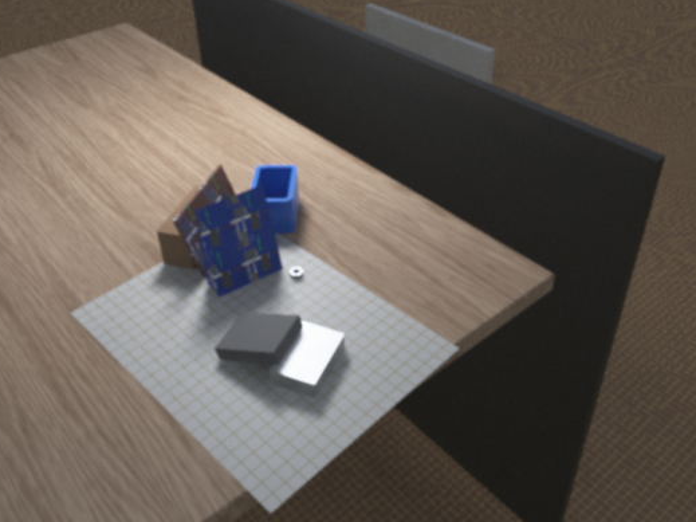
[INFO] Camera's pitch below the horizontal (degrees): 40
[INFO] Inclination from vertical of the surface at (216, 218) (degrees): 16
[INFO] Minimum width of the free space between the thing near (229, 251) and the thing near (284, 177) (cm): 5
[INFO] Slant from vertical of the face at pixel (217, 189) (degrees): 19
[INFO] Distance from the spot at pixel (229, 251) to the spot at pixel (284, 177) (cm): 21
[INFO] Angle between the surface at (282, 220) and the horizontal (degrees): 90
